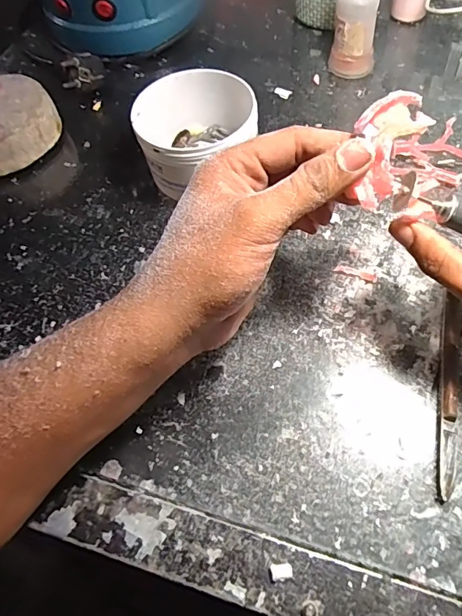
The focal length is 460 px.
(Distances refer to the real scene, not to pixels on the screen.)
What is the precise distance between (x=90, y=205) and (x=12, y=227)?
62 millimetres

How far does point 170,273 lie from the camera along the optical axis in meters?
0.216

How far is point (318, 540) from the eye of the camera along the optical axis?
0.247m

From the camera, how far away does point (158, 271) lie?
220 millimetres

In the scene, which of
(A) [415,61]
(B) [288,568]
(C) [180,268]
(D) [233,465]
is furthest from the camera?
(A) [415,61]

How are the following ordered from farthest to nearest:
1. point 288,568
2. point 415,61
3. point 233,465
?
point 415,61 > point 233,465 > point 288,568

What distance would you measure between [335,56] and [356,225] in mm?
194

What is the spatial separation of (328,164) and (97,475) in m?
0.216

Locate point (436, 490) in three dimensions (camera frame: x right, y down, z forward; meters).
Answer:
(0.112, 0.098, 0.248)

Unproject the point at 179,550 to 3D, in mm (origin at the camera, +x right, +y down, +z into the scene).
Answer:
(-26, 126, 255)

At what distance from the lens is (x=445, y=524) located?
24.1 centimetres

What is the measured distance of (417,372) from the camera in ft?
0.916

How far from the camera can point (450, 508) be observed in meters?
0.243

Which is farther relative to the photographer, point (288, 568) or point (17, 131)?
point (17, 131)

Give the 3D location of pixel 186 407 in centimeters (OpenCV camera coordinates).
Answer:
(-2.6, 5.9, 28.8)

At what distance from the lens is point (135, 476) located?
0.908 ft

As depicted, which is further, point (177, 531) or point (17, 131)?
point (17, 131)

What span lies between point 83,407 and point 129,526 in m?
0.083

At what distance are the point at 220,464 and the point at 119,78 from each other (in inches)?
15.31

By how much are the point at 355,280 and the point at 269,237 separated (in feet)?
0.413

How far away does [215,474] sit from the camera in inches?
10.58

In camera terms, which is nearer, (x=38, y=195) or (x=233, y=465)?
(x=233, y=465)

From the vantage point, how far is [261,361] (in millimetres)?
296
